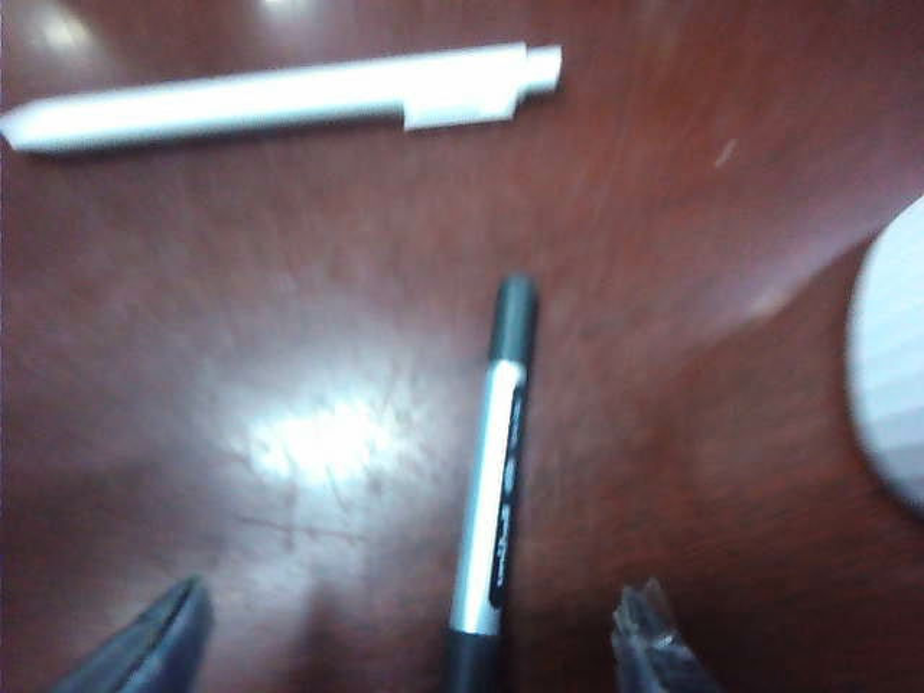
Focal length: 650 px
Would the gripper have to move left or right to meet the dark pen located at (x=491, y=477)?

right

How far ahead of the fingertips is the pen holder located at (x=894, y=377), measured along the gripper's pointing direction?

4.8 centimetres

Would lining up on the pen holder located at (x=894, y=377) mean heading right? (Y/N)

Y

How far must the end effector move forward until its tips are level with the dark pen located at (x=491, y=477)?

4.6 centimetres

